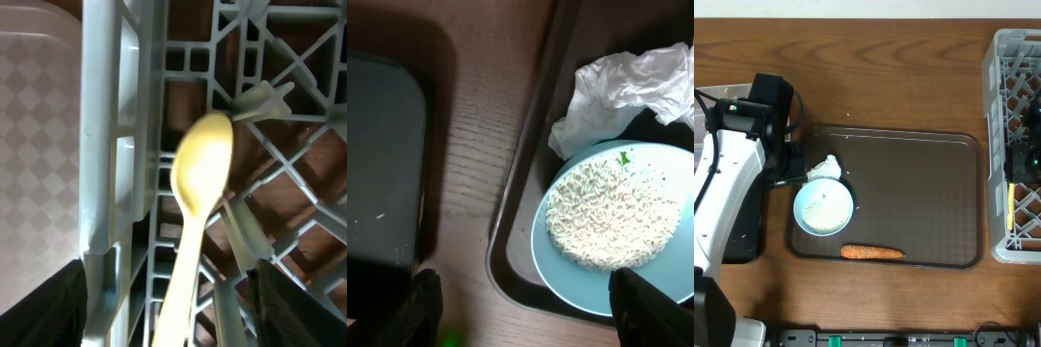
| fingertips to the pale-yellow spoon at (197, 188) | 7 centimeters |
